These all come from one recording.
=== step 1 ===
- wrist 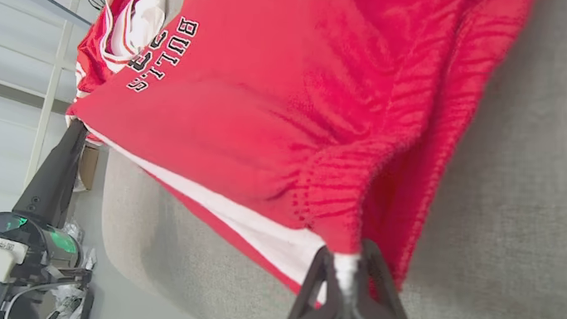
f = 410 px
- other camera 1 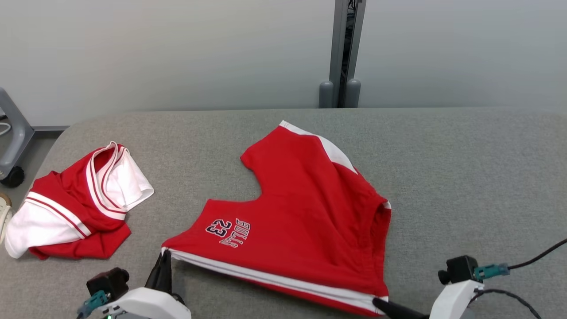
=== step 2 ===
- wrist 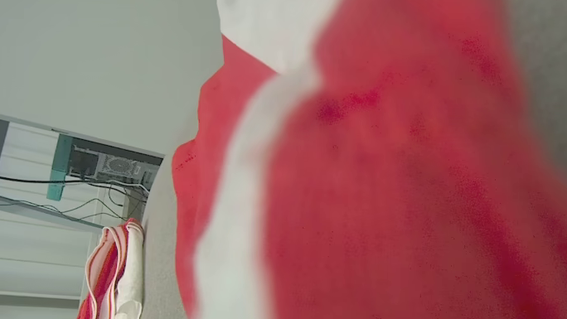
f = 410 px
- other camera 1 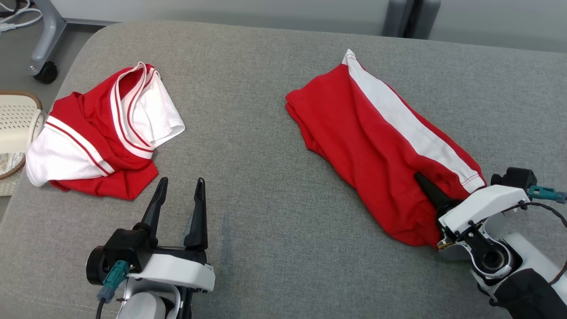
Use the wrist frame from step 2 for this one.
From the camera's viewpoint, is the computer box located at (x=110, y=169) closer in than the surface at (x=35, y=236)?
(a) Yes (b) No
a

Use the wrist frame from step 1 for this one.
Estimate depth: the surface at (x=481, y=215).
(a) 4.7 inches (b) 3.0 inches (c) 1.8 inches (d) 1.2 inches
a

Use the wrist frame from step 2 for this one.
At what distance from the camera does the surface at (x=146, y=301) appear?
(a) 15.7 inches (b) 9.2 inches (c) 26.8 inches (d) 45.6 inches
a

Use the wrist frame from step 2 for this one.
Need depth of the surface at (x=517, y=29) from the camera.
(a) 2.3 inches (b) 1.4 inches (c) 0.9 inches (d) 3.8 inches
d

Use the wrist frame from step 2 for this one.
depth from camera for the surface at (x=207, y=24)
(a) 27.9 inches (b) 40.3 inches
a

